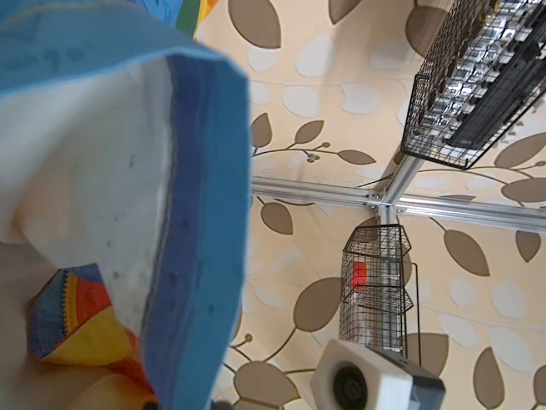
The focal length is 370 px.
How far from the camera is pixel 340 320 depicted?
2.613 feet

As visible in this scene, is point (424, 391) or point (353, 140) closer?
point (424, 391)

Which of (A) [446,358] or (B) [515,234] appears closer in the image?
(A) [446,358]

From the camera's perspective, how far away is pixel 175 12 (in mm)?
278

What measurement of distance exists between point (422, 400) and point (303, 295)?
0.697 m

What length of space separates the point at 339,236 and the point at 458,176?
26.9 centimetres

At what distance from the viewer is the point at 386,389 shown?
0.181m

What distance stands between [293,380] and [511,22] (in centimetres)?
65.6

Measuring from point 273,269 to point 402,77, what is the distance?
0.456 meters

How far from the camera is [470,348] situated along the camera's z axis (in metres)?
0.855

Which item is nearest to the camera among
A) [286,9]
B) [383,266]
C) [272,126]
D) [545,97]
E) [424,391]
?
[424,391]

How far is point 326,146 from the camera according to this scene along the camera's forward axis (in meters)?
0.855

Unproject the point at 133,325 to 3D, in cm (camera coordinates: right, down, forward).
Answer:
(-3.8, 3.0, 9.4)

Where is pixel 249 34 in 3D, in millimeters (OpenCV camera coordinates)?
(-43, -264, 629)

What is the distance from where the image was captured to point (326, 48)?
64.8cm

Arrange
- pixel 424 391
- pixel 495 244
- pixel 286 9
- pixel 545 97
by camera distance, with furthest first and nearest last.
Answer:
pixel 495 244 > pixel 286 9 > pixel 545 97 > pixel 424 391

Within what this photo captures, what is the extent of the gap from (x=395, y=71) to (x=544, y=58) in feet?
0.825

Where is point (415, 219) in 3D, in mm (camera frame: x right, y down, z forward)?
(323, 33, 982)

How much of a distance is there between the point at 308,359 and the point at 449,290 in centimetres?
34.0

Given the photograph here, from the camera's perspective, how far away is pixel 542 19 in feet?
1.371

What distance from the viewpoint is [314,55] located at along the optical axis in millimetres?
660

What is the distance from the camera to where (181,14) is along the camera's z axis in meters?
0.292

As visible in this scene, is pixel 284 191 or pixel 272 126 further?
pixel 284 191
